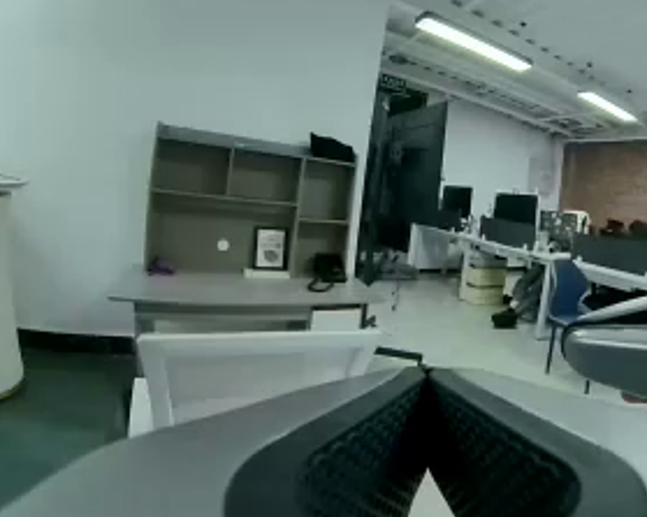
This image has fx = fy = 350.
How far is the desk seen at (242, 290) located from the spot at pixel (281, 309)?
Roughly 19 centimetres.
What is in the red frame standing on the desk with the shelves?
The frame on that desk is black, not red, and it holds a pale sheet with a dark design.
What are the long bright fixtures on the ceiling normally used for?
They are used to light up the room.
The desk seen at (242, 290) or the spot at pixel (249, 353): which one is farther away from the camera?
The desk seen at (242, 290).
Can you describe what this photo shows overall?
The view looks over a gripper with dark textured pads into an indoor office space. A grey desk with a shelf unit stands against a pale wall, with a white-framed chair back in front of it. To the right, past a dark doorway, there are white tables with monitors under bright ceiling lights.
